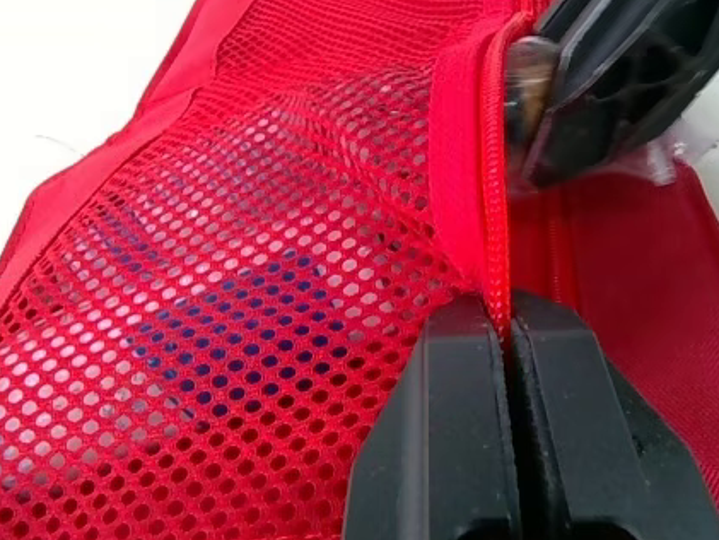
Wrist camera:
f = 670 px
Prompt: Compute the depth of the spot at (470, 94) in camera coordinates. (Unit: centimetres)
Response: 11.4

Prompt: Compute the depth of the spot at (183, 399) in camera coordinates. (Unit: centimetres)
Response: 11.2

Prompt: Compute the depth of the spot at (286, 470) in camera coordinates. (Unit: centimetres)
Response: 9.8

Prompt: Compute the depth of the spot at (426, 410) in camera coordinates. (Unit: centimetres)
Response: 6.5

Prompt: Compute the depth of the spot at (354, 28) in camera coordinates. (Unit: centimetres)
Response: 19.0

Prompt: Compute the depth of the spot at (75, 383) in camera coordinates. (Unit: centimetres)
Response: 12.1

